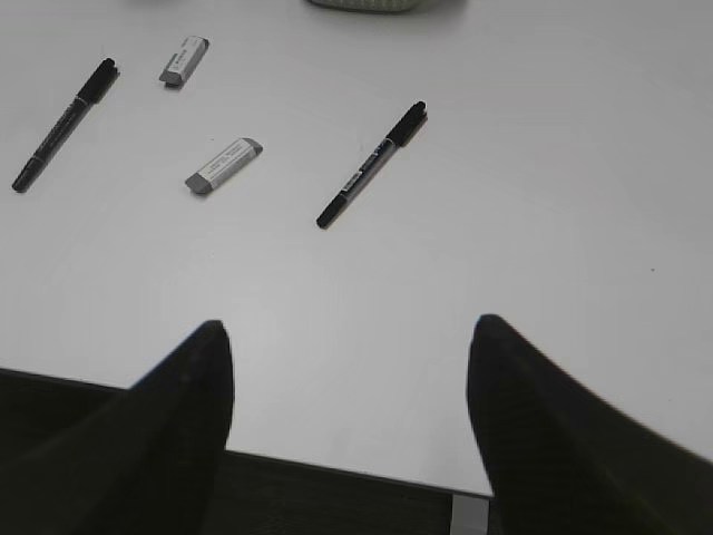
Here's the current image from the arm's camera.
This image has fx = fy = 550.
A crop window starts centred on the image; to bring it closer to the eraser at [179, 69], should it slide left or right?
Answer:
Left.
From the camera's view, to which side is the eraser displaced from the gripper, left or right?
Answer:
Left.
